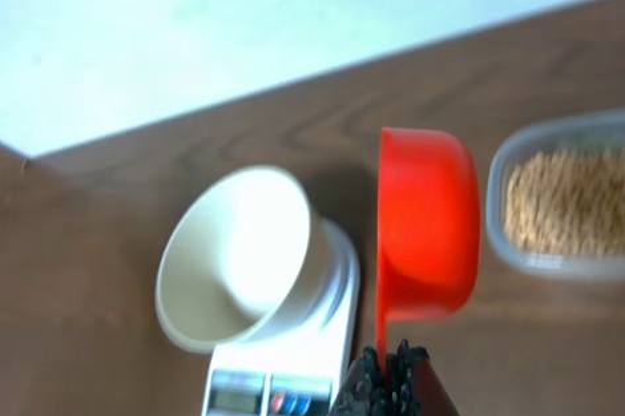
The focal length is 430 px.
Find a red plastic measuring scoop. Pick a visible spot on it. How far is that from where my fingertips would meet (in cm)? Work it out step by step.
Where the fingertips would meet: pixel (376, 393), depth: about 9.5 cm
Red plastic measuring scoop: pixel (427, 250), depth: about 9.2 cm
Ahead = object depth - fingertip depth = 9.2 - 9.5 = -0.3 cm
Right of the fingertips: about 1.1 cm
Down from the fingertips: about -3.2 cm
Total distance = sqrt(ahead^2 + right^2 + down^2) = sqrt((-0.3)^2 + 1.1^2 + (-3.2)^2) = 3.4 cm
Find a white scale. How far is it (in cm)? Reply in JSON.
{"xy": [277, 376], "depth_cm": 39.8}
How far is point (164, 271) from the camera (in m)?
0.403
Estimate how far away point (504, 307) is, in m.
0.357
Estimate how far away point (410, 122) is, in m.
0.488
